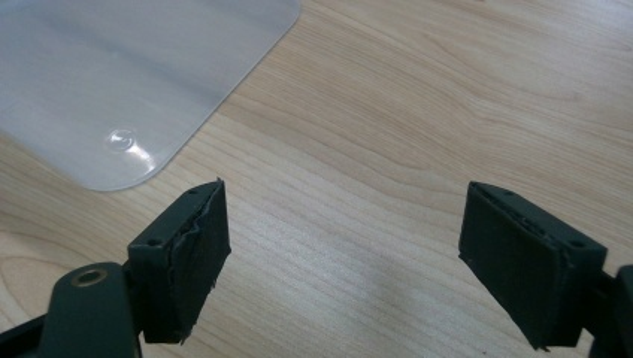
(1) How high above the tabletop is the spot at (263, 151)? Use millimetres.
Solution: 0 millimeters.
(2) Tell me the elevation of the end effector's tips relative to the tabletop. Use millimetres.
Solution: 37 millimeters.
